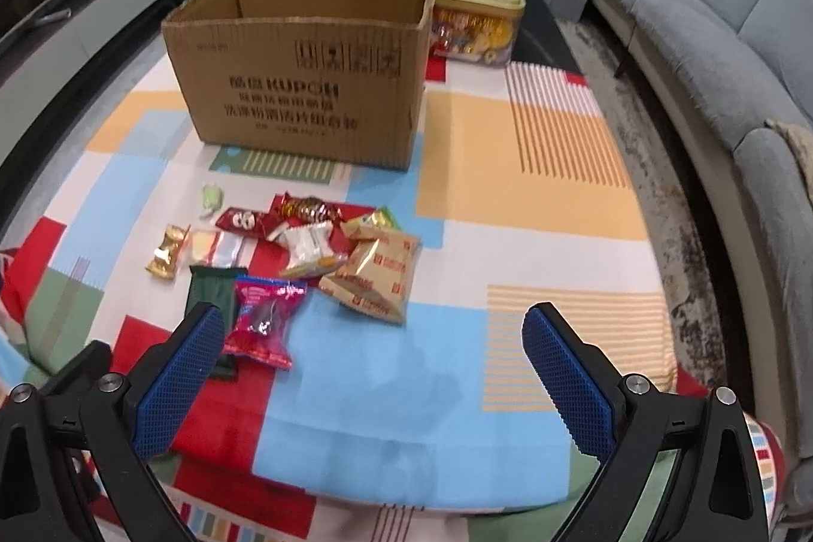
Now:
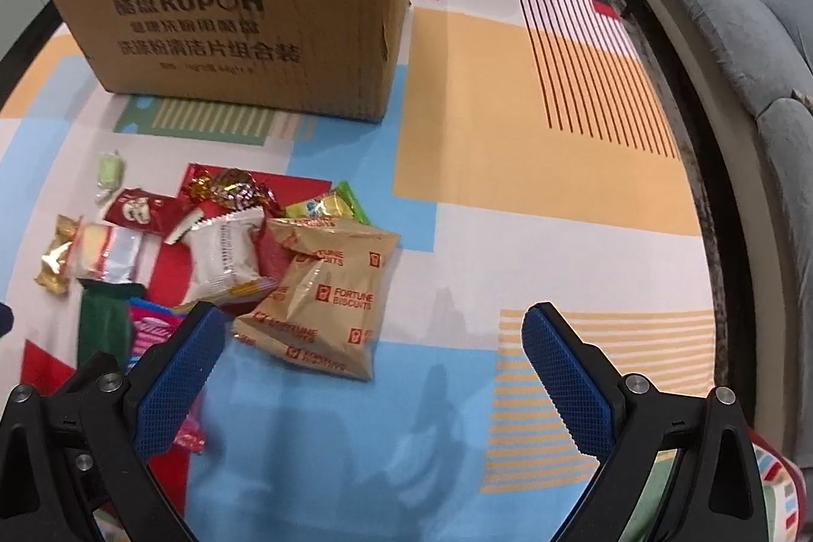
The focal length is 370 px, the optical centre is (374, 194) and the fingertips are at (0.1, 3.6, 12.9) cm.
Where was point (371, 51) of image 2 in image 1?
[402, 126]
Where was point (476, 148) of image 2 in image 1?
[472, 186]
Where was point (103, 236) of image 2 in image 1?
[212, 238]
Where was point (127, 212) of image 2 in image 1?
[236, 221]
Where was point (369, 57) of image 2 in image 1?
[401, 129]
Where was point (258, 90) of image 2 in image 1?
[326, 147]
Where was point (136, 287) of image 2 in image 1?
[240, 269]
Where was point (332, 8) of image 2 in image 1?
[380, 97]
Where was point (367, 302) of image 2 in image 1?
[403, 268]
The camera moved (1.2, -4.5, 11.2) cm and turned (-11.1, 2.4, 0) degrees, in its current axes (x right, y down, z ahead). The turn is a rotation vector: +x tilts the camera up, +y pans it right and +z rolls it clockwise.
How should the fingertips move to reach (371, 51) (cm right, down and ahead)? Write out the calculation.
Same point in image 1: (402, 126)
Lens distortion: small
With the camera's turn undone = (402, 126) rotated by (11.1, -2.4, 0) degrees = (388, 48)
Shift in x = 388 - 371 = 17 px
Pixels from centre = 388 - 374 = 14 px
Depth = (focal length * move right - pixels from centre * move ahead) / shift = (370 * 1.2 - 14 * 11.2) / 17 = (444 - 156.8) / 17 = 287.2 / 17 = 16.9 cm
Right of the camera: about -0.1 cm
Down from the camera: about -6.9 cm
From the fingertips = (right, down, depth) - fingertips = (-0.1, -6.9, 16.9) - (0.1, 3.6, 12.9) = (-0.2, -10.5, 4.0) cm
Is that point where the fingertips would close? no
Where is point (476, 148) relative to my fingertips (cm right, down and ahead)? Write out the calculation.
Same point in image 1: (472, 186)
Lens distortion: small
With the camera's turn undone = (472, 186) rotated by (11.1, -2.4, 0) degrees = (458, 114)
Shift in y = 114 - 148 = -34 px
Pixels from centre = 114 - 194 = -80 px
Depth = (focal length * move down - pixels from centre * move ahead) / shift = (370 * (-4.5) - (-80) * 11.2) / (-34) = (-1665 - (-896)) / (-34) = -769 / (-34) = 22.6 cm
Right of the camera: about 6.4 cm
Down from the camera: about -2.9 cm
From the fingertips = (right, down, depth) - fingertips = (6.4, -2.9, 22.6) - (0.1, 3.6, 12.9) = (6.3, -6.5, 9.7) cm
Is that point where the fingertips would close? no
